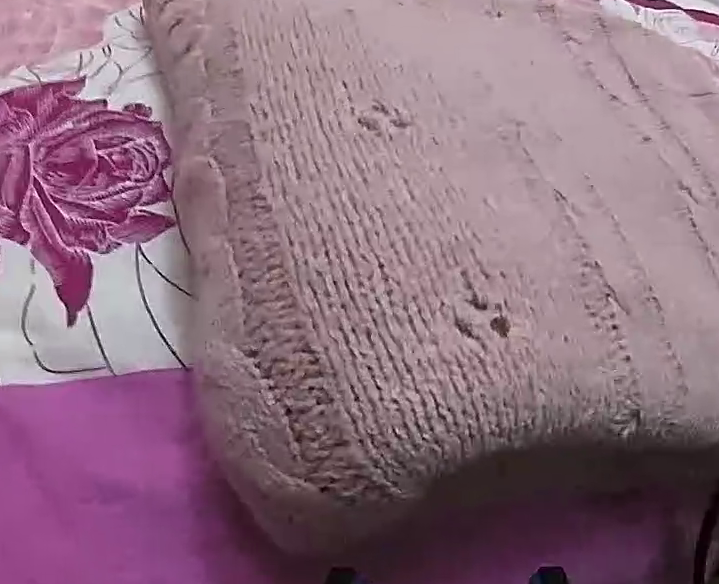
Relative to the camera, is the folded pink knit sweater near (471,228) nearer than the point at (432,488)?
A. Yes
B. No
B
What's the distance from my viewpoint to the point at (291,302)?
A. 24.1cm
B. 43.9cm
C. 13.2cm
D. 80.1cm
C
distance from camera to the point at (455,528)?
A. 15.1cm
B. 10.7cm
A
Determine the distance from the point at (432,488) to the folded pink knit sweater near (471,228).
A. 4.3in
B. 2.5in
B
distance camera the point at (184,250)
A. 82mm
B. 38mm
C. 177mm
C
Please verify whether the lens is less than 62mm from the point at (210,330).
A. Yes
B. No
B
